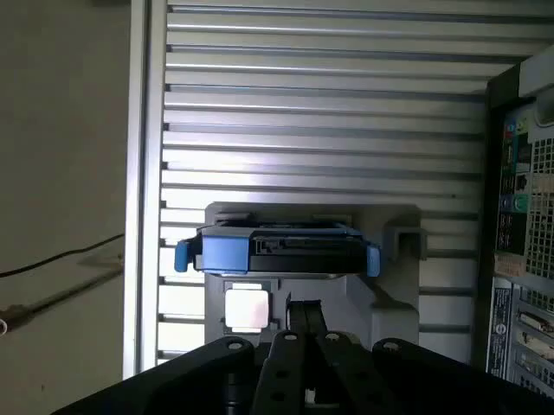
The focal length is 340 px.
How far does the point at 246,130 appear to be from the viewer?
0.346 metres

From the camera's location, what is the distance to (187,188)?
0.349m

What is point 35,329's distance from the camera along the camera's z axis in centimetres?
114.4

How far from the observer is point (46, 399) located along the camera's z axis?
1.163m

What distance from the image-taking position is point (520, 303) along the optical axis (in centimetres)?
31.2

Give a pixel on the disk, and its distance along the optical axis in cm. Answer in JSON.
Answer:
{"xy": [278, 252], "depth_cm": 19.4}

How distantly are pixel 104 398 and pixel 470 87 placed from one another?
0.389 meters

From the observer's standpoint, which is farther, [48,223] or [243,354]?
[48,223]

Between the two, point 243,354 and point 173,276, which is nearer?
point 243,354

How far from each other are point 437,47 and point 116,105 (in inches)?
42.19

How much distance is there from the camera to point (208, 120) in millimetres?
346

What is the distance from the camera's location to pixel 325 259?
7.64 inches

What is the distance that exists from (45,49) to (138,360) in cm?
122.7

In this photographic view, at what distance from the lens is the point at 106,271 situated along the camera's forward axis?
44.67 inches

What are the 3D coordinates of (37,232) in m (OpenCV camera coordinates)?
(-0.809, 0.076, 1.126)

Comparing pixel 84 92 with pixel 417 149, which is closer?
pixel 417 149

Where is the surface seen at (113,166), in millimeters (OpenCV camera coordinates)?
(-551, -144, 1127)

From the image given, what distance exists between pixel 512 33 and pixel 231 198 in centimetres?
32.7
